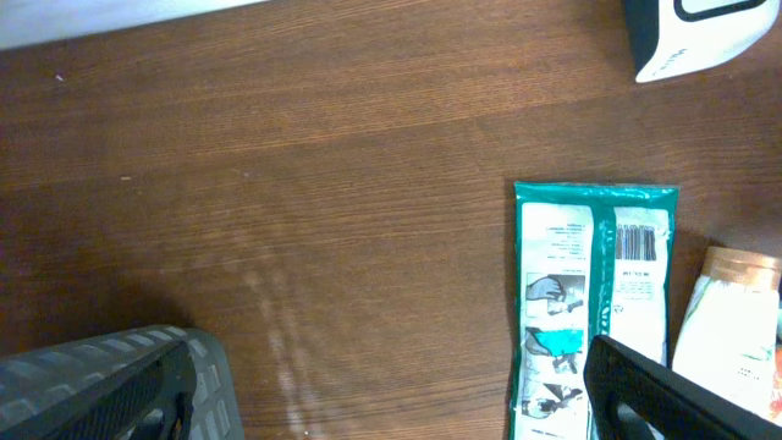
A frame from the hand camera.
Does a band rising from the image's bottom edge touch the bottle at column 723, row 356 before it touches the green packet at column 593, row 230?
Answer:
Yes.
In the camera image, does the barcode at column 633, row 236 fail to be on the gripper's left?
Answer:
Yes.
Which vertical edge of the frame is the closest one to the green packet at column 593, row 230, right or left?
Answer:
Right.
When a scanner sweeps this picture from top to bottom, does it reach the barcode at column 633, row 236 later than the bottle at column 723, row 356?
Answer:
No.
